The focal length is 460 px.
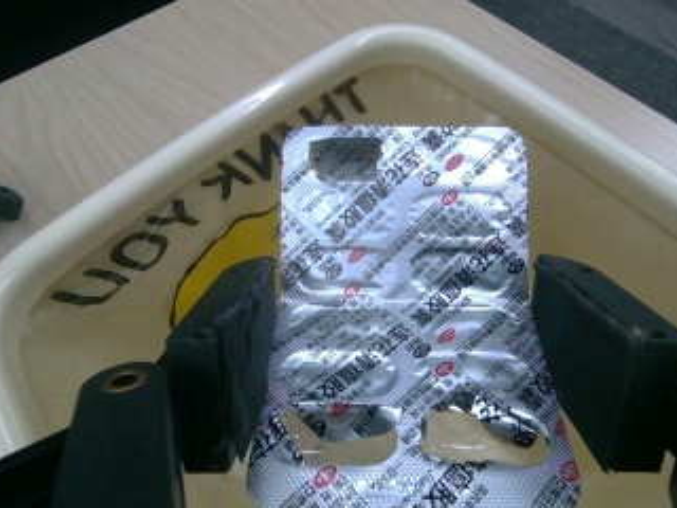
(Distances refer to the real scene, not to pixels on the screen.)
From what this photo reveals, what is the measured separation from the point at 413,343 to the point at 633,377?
0.121 ft

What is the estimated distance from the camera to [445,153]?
0.095 meters

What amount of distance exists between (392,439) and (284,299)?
0.110ft

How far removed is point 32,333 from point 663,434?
138 millimetres

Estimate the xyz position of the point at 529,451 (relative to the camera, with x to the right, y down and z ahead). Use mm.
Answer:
(34, 35, 79)

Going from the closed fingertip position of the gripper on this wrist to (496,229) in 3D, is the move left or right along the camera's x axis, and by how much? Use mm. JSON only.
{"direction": "right", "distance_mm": 18}

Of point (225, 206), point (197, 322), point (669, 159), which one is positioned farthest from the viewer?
point (669, 159)

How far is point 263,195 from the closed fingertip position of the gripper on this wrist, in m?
0.067

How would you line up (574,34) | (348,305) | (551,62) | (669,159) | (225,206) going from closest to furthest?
(348,305) → (225,206) → (669,159) → (551,62) → (574,34)

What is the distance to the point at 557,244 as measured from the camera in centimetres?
14.8

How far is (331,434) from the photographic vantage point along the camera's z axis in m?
0.082

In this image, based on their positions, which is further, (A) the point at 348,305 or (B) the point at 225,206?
(B) the point at 225,206

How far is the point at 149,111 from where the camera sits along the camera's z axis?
346 mm

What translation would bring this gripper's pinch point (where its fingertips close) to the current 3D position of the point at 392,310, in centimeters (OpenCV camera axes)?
(-0.4, 0.5, -2.1)

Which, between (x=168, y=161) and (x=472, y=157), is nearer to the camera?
(x=472, y=157)

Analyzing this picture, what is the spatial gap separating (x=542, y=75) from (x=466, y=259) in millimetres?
311

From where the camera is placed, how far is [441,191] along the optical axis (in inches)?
3.70

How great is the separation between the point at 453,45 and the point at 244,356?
0.111 m

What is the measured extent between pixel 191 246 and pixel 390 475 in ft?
0.339

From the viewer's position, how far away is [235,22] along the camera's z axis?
0.388 meters

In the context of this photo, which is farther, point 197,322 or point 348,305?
point 348,305

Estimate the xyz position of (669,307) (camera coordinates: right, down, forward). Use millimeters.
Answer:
(93, 15, 124)

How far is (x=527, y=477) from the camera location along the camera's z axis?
77mm

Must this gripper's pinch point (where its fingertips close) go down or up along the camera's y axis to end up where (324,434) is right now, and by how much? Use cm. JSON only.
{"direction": "down", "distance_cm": 2.6}

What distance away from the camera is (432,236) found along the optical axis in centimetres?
9.3

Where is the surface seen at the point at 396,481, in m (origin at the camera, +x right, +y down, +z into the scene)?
(0.010, 0.039, 0.078)

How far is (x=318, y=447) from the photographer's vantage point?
8.1cm
